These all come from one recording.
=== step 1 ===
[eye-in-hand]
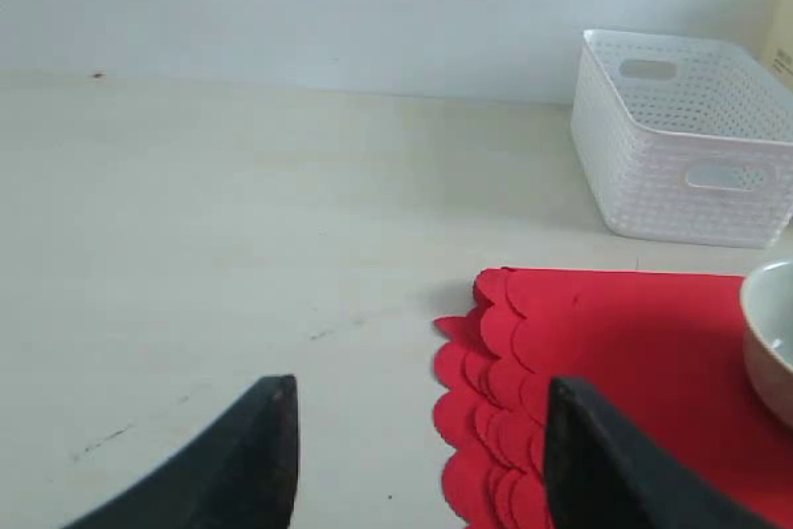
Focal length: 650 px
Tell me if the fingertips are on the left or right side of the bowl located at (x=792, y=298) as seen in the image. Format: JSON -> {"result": "left"}
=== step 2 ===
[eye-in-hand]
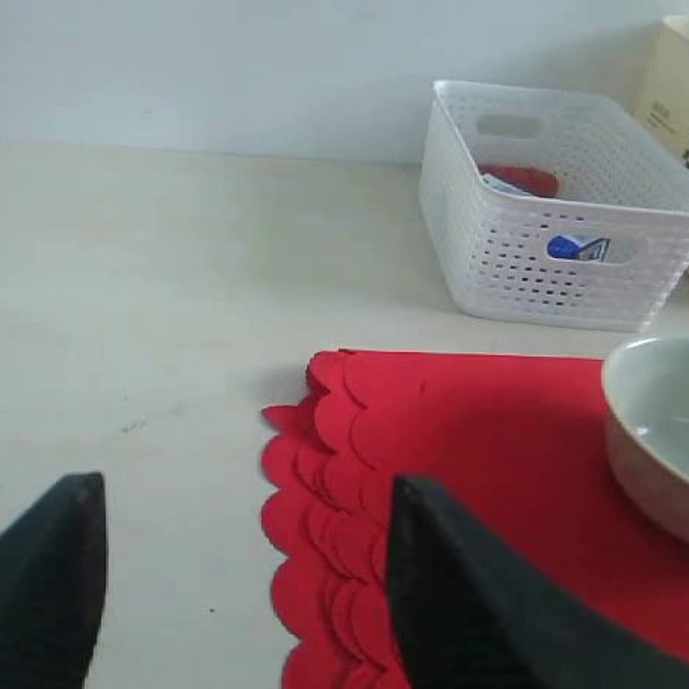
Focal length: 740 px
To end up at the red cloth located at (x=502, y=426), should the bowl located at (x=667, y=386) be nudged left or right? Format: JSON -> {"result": "left"}
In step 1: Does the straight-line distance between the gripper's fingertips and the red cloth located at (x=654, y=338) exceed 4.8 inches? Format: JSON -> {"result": true}
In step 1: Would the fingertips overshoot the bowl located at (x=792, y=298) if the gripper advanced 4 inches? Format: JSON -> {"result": false}
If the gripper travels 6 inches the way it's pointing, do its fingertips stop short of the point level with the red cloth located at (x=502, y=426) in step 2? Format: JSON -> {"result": true}
